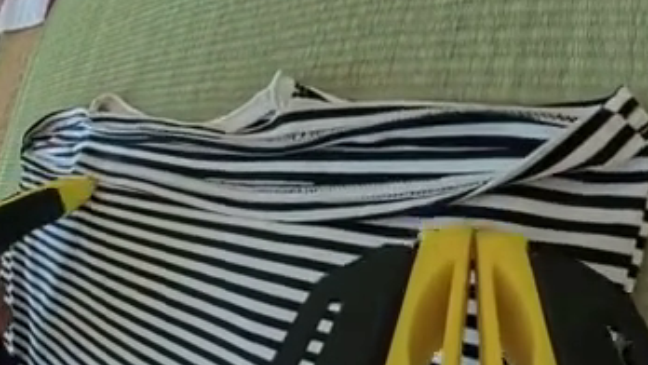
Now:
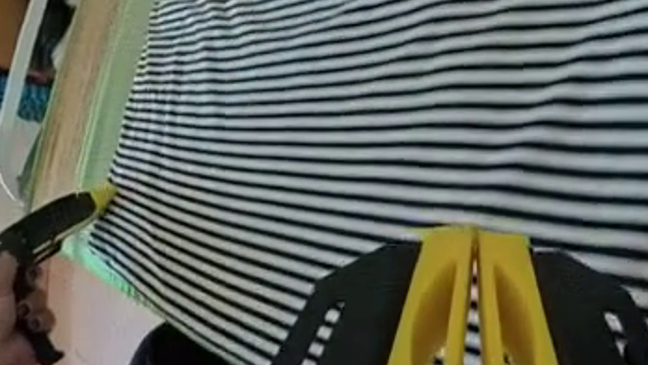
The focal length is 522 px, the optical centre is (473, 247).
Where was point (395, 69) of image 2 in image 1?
[232, 300]
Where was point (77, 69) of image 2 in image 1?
out of view
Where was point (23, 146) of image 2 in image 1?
out of view
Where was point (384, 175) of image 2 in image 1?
out of view
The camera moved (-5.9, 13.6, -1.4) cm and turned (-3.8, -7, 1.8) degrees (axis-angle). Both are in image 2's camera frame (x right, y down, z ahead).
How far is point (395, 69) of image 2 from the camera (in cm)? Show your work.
Same point in image 1: (232, 300)
Lens distortion: too large to triangulate
Estimated depth ≈ 33.9 cm
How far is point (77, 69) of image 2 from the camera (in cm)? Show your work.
Same point in image 1: out of view, so can't triangulate
Estimated depth ≈ 81.5 cm
